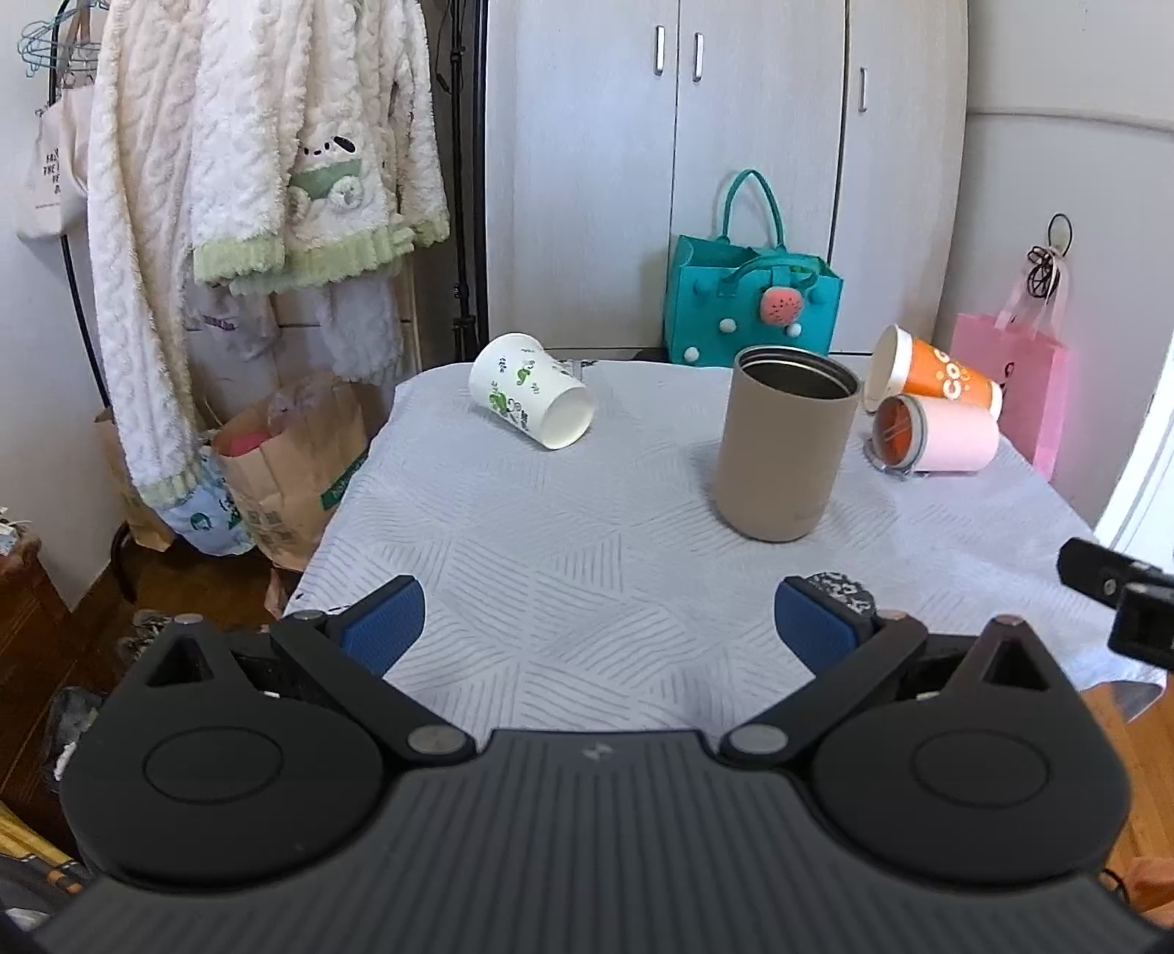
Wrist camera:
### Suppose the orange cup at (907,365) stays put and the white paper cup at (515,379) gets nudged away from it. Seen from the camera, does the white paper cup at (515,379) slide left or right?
Left.

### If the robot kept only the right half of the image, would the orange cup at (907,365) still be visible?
Yes.

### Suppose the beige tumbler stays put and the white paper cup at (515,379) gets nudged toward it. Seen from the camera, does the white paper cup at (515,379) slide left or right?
Right.

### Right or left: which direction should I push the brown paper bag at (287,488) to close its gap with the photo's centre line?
Right.

